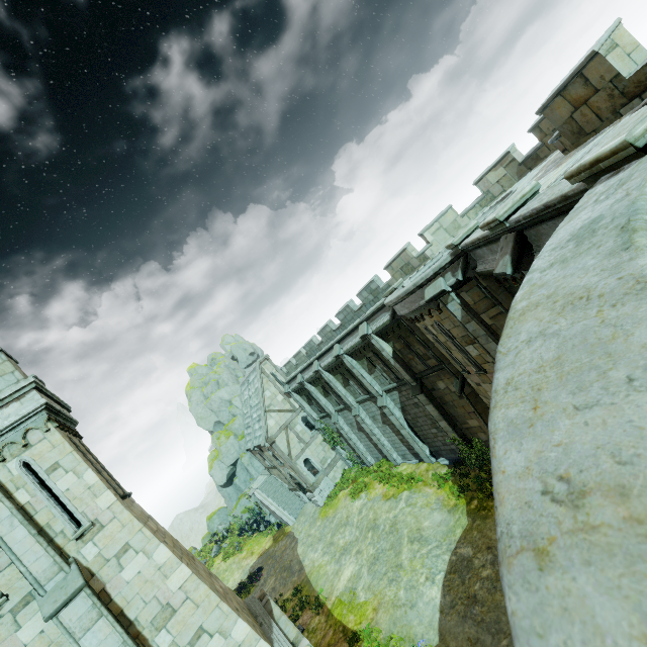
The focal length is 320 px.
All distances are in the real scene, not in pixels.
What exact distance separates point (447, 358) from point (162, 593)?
41.2 ft

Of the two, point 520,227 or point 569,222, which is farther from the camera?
point 520,227

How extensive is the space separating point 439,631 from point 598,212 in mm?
15688

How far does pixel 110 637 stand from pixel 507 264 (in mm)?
12047

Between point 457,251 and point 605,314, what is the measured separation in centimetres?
894

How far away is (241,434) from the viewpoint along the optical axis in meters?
42.3

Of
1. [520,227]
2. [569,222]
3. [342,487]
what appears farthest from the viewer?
[342,487]

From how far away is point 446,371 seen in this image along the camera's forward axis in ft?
55.7

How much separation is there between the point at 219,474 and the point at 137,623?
35692 millimetres

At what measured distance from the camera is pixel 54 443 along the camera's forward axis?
29.5 ft

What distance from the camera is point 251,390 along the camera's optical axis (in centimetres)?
3338

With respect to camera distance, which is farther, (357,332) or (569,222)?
(357,332)

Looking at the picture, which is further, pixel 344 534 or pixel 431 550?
pixel 344 534

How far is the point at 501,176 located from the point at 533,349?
18.0 metres

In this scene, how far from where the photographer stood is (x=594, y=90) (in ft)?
23.3

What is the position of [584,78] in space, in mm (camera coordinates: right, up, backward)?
(5727, 5373, -7090)

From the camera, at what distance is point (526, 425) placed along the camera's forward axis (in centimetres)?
124

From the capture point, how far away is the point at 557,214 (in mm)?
4738

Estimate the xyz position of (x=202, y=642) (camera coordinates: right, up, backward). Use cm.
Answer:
(-312, -824, -836)

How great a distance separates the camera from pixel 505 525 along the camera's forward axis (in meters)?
0.96

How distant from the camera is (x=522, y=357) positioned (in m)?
1.67

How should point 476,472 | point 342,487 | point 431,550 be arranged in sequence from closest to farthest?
point 431,550 < point 476,472 < point 342,487

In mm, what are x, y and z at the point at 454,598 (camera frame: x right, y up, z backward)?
(5097, -10724, -12594)
